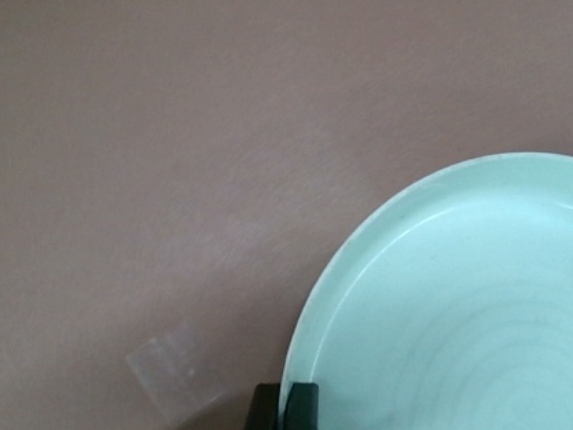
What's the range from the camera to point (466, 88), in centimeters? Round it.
19
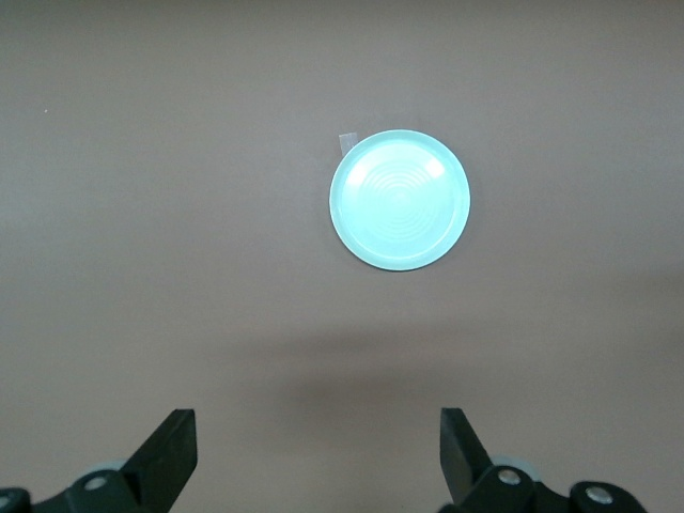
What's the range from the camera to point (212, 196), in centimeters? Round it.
56
